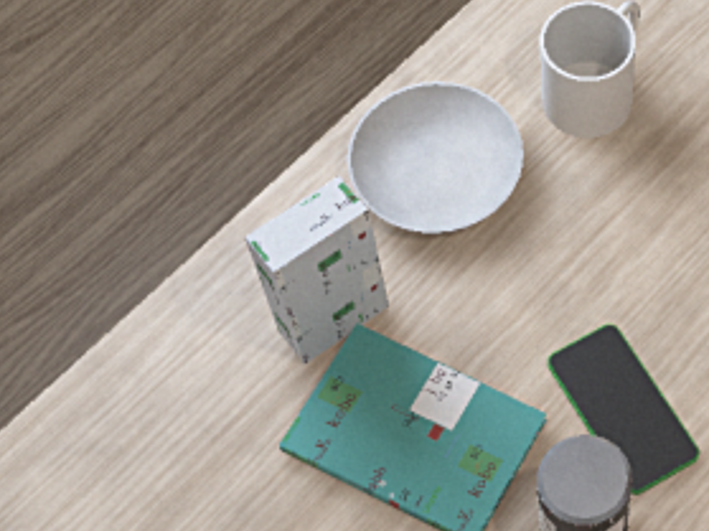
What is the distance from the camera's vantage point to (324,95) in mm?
2727

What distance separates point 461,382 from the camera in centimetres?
149.6

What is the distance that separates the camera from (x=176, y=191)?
2.68 m

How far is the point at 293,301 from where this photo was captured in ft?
4.71

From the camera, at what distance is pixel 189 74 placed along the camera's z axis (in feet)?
9.09

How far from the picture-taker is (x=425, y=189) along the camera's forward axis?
62.90 inches

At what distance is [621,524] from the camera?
1.37 m
